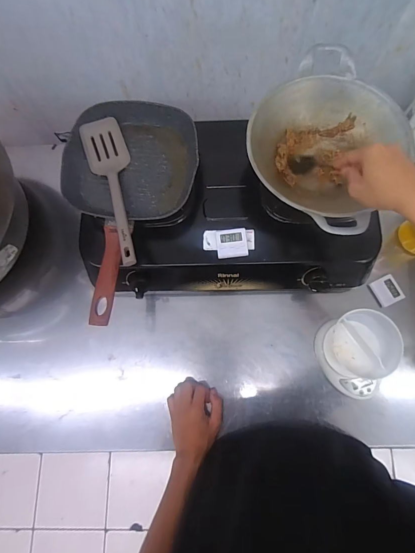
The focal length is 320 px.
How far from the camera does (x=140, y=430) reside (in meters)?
0.656

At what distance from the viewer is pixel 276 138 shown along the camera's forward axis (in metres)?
0.592

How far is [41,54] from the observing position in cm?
79.4

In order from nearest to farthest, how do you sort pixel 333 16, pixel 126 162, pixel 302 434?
pixel 302 434
pixel 126 162
pixel 333 16

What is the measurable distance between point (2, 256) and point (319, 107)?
0.682 meters

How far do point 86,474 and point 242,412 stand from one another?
3.869ft

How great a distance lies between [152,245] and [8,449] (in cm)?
49.2

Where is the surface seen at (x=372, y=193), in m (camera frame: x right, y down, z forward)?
(0.215, -0.109, 0.408)

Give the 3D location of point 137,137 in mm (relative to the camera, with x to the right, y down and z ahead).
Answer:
(-140, -278, 618)

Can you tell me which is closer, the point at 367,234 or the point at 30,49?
the point at 367,234

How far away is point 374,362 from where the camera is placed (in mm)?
614

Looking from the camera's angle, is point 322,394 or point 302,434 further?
point 322,394

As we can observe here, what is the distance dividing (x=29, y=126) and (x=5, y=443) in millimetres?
930

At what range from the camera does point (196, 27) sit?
723 millimetres

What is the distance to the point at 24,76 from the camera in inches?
34.10

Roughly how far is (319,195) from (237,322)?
0.308 m

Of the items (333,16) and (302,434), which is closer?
(302,434)

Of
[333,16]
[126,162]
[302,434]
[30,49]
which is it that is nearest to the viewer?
[302,434]

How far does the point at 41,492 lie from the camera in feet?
4.767

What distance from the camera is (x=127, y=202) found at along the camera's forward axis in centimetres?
59.0

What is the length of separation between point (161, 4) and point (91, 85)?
0.323 meters

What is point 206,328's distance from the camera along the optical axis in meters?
0.683

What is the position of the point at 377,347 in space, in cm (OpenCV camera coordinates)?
(32.6, 13.6, 61.8)
